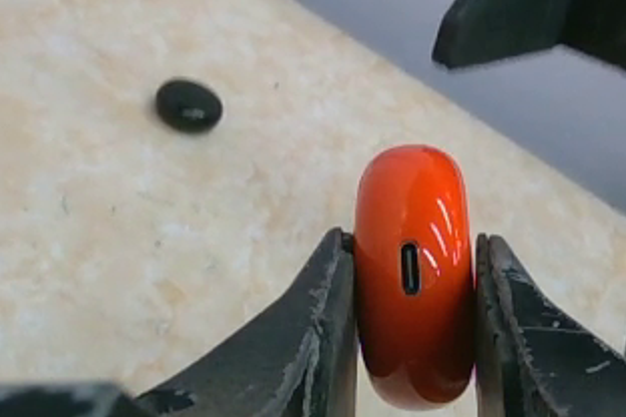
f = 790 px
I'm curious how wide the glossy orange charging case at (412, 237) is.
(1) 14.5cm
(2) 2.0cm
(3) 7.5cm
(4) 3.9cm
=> 2
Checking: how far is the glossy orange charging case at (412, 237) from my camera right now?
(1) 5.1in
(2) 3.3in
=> 1
